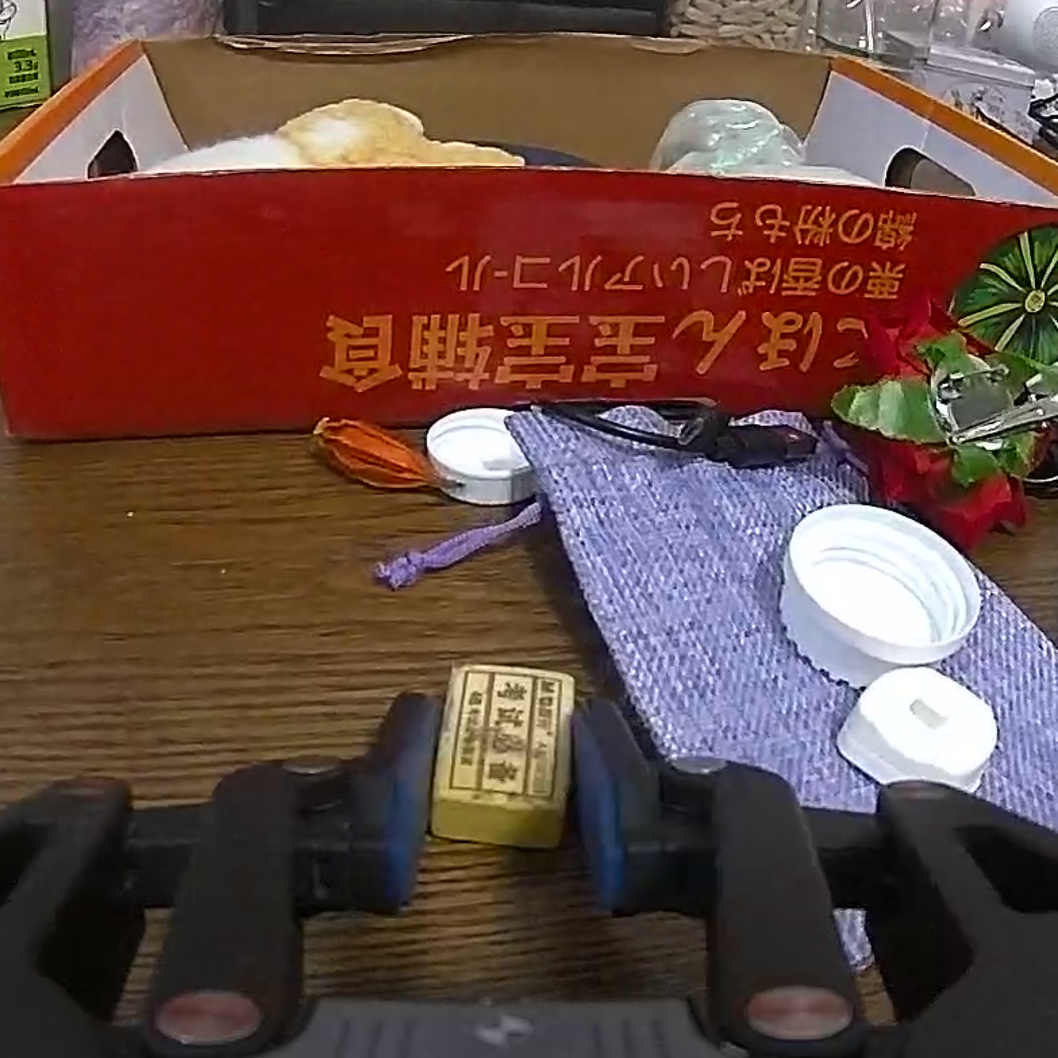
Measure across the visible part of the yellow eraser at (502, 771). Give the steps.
Physical size ≈ 3.1 cm
Edge pixels: (496, 848), (511, 666)
Apparent size = √((511 − 496)² + (848 − 666)²) = 183 px
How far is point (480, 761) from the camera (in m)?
0.156
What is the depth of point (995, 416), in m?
0.222
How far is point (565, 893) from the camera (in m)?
0.150
